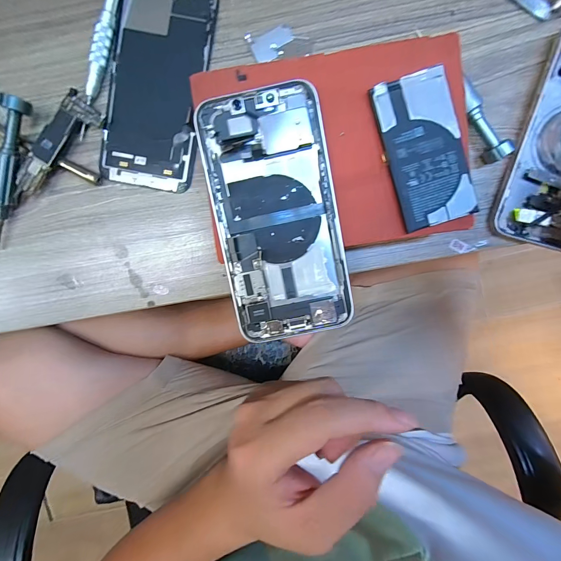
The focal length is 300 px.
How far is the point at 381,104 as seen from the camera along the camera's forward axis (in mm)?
179

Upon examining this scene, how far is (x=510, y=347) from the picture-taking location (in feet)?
3.44

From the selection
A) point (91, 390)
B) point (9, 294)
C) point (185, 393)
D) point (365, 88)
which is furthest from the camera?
point (185, 393)

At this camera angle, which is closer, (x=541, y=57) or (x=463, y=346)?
(x=541, y=57)

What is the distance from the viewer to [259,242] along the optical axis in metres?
0.19

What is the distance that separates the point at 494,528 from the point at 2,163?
42.9cm

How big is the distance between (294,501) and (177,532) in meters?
0.15

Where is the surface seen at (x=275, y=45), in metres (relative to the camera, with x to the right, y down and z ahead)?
(-0.004, -0.167, 0.212)

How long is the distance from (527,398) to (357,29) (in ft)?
4.00

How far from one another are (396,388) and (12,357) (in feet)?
1.57

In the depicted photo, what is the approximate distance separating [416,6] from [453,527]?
14.60 inches

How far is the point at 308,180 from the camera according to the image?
185 mm

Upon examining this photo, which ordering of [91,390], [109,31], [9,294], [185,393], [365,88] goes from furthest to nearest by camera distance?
[185,393] > [91,390] > [9,294] > [109,31] > [365,88]

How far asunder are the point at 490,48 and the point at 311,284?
211mm

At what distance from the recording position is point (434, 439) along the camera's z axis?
0.40m

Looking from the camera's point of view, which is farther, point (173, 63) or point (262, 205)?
point (173, 63)

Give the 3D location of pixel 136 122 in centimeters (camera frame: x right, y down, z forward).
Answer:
(-10.5, -11.5, 21.3)

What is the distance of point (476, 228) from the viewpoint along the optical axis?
23.3 centimetres

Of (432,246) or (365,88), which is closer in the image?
(365,88)

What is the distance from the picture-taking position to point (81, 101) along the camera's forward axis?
0.663ft

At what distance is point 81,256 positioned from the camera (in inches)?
8.82

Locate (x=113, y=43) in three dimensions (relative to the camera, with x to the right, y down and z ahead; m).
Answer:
(-0.118, -0.166, 0.203)

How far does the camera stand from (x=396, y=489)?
0.26 metres
